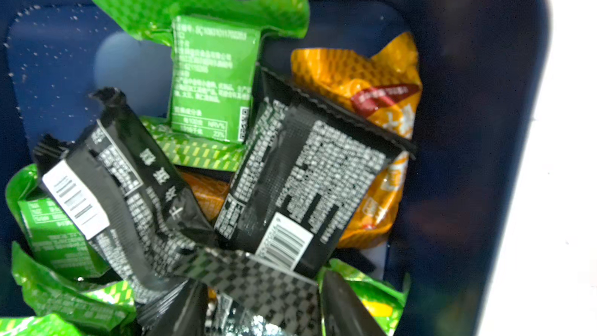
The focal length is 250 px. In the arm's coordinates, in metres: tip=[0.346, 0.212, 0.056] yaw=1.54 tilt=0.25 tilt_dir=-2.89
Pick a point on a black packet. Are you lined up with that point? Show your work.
Black packet: pixel (317, 152)
Going straight down, the gripper lands at: (263, 288)
Gap right in the image: about 0.017 m
Gap up in the image: about 0.051 m
Image right, in the arm's axes = (cos(yaw), sin(yaw)) = (cos(1.54), sin(1.54)) = (0.031, 1.000)
Image up, in the arm's axes = (-sin(yaw), cos(yaw)) = (-1.000, 0.031)
Move = gap right * image right + gap up * image up = 0.017 * (0.031, 1.000) + 0.051 * (-1.000, 0.031) = (-0.050, 0.019) m
Target = tip + move = (0.346, 0.212) + (-0.050, 0.019) = (0.296, 0.231) m
Length of the move = sqrt((-0.050)^2 + 0.019^2) = 0.053 m
Lined up (within 0.02 m)? 0.053 >= 0.02, so no
